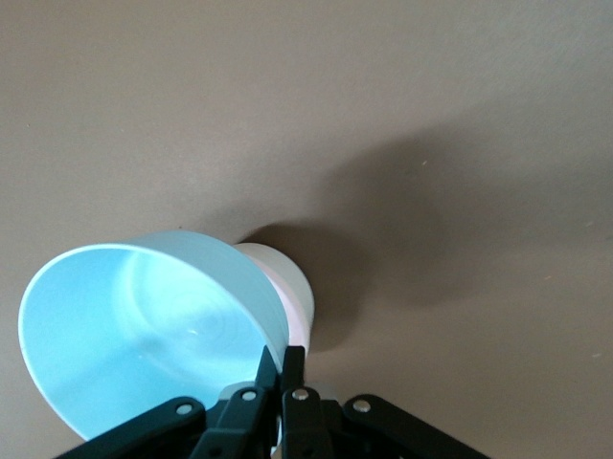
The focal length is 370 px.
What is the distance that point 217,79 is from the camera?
275mm

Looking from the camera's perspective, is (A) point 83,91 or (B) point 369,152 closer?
(B) point 369,152

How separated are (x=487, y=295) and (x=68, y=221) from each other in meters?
0.39

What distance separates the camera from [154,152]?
1.015 feet

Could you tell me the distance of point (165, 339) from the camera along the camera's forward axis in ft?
0.66

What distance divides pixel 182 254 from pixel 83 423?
0.356 ft

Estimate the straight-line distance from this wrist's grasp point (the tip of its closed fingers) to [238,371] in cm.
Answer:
4.6

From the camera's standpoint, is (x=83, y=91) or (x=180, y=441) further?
(x=83, y=91)

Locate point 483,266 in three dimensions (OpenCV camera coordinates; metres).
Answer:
(0.119, 0.024, 0.252)

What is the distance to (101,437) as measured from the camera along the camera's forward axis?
9.8 centimetres

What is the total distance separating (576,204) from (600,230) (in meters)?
0.02

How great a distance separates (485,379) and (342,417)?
0.709 ft

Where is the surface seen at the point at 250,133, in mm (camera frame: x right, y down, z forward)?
(-44, -74, 279)

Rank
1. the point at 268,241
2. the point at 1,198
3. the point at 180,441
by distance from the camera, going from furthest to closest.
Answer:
the point at 1,198 → the point at 268,241 → the point at 180,441

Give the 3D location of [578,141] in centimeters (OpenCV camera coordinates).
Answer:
(15.5, -5.2, 21.1)

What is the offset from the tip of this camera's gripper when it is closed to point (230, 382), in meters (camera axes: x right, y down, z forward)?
(-0.032, 0.022, 0.036)

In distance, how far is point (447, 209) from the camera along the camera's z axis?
0.813 feet

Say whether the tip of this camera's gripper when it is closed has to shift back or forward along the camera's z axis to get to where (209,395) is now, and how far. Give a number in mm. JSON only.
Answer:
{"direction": "forward", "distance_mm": 35}

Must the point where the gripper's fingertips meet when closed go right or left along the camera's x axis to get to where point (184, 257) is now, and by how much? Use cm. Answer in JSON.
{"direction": "left", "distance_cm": 3.4}

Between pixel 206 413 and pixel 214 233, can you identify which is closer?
pixel 206 413

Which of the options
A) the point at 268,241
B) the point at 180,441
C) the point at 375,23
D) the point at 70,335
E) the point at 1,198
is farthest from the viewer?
the point at 1,198

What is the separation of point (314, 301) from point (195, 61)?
0.680ft

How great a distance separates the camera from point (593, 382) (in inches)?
9.93

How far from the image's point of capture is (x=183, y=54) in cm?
27.6

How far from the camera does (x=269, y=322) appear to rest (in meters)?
0.14

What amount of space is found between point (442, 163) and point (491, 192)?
0.04 meters

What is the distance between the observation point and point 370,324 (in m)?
0.30
